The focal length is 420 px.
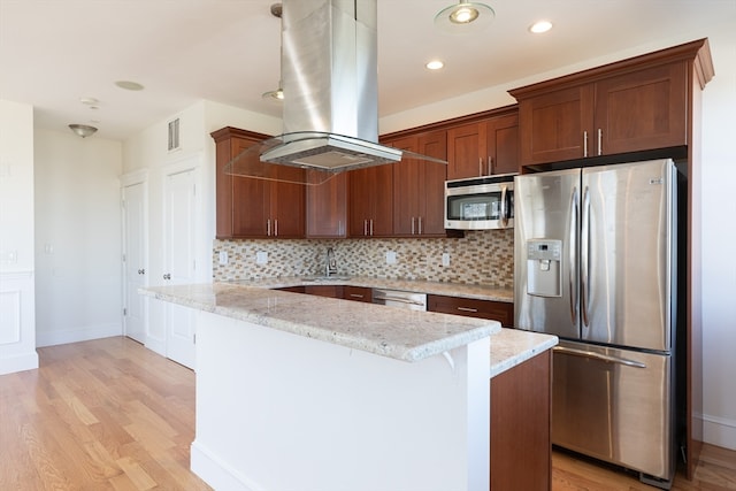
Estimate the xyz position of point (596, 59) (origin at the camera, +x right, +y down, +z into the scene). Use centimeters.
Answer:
(171, -140, 316)

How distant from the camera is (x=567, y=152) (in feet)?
8.93

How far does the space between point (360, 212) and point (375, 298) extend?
3.33 feet

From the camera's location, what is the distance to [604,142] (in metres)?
2.58

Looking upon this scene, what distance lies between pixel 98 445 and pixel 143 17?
273cm

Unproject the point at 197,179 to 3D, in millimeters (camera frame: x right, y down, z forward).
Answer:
(-1732, -665, 4277)

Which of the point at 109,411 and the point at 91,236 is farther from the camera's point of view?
the point at 91,236

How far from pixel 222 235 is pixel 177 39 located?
1819 mm

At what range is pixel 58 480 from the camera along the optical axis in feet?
7.73

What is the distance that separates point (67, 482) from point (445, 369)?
7.80 ft

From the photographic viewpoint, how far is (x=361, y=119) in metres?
1.93

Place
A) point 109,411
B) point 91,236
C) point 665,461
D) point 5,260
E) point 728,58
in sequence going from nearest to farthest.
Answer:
point 665,461, point 728,58, point 109,411, point 5,260, point 91,236

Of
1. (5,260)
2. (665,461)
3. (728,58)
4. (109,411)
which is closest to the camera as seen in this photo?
(665,461)

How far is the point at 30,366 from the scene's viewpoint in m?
4.32

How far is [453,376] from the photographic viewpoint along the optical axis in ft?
4.05

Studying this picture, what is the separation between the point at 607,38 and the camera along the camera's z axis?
9.34 feet

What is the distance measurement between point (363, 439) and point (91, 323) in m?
5.50

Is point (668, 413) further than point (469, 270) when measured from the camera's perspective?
No

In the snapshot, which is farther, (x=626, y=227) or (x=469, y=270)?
(x=469, y=270)

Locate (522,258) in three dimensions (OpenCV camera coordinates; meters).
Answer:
(1.02, 0.08, 2.77)

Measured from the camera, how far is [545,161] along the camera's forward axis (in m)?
2.83

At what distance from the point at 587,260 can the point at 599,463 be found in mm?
1252

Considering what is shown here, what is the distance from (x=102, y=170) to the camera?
5703mm
